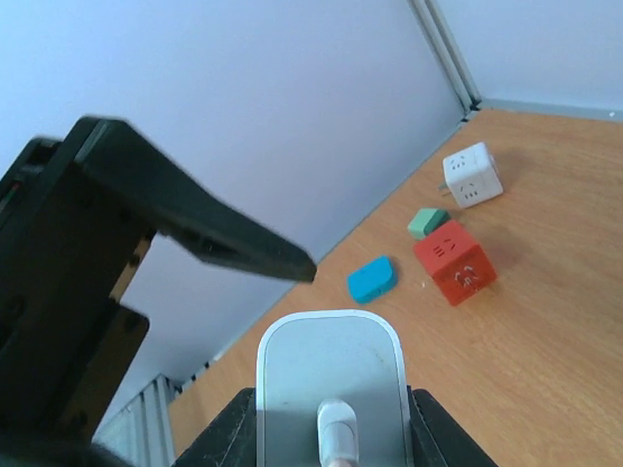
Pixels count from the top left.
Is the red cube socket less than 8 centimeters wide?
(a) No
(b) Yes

b

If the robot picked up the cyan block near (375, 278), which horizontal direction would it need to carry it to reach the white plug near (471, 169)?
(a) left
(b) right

b

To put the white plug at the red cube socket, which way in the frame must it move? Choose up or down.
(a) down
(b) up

a

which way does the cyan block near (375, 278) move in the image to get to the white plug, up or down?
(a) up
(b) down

a

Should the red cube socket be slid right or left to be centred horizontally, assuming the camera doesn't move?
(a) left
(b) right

a

